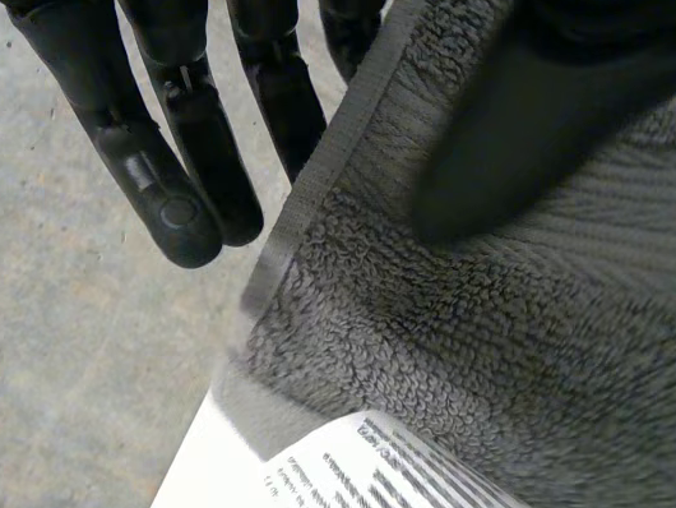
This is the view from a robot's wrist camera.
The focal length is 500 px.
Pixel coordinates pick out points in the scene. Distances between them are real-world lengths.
direct distance the spot at pixel x=185, y=315–the spot at pixel x=129, y=217 = 116 millimetres
the spot at pixel x=55, y=161 z-depth = 472 millimetres
direct distance the spot at pixel x=55, y=161–the spot at pixel x=18, y=106 = 57 millimetres
line length the spot at pixel x=40, y=447 to the spot at pixel x=35, y=220 = 225 millimetres
the spot at pixel x=18, y=106 camera range = 457 millimetres
lens-to-spot at pixel x=40, y=447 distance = 487 millimetres
